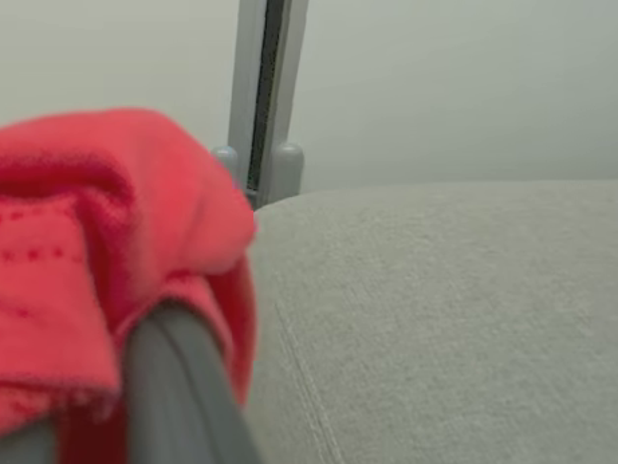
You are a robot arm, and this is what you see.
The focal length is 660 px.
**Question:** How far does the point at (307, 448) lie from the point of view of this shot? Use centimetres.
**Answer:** Around 35.2 cm.

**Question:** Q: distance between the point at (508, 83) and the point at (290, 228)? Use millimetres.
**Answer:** About 475 mm apart.

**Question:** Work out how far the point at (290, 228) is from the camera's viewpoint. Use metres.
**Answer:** It's 0.492 m away.

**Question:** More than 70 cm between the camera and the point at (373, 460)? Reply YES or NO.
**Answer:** NO

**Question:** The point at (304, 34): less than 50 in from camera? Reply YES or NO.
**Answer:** YES

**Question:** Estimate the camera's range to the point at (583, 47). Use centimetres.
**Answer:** Approximately 86.1 cm.

